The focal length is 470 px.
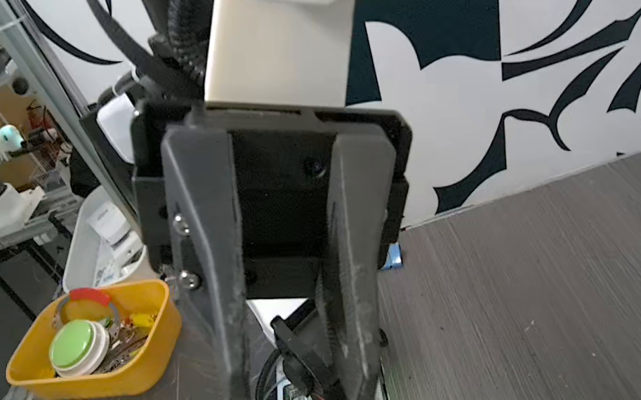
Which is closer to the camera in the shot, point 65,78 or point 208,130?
point 208,130

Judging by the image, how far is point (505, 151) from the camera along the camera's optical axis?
743mm

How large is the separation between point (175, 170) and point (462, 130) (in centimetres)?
63.3

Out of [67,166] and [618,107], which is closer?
[618,107]

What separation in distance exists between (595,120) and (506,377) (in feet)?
1.405

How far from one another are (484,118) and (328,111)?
1.906 ft

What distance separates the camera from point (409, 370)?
0.523m

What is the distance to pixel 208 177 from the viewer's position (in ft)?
0.469

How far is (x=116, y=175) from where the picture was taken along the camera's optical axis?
661mm

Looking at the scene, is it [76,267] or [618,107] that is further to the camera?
[76,267]

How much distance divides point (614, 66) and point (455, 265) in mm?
342

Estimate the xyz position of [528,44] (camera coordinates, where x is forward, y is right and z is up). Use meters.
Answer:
(0.663, 0.271, 0.184)

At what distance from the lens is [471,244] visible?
0.643 meters

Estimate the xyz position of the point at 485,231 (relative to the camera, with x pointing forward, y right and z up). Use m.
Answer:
(0.654, 0.225, -0.044)

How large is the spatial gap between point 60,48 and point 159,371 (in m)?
0.401

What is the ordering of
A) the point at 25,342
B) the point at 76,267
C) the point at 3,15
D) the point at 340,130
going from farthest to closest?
the point at 76,267
the point at 25,342
the point at 3,15
the point at 340,130

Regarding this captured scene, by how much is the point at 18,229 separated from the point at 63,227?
0.100 m

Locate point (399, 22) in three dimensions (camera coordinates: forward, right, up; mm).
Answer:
(635, 98, 201)

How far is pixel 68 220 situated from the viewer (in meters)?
1.103

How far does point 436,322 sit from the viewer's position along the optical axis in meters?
0.563

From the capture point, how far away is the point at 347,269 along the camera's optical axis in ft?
0.435

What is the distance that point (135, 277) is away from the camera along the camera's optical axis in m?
0.729

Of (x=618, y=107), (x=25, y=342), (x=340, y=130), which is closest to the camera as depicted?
(x=340, y=130)
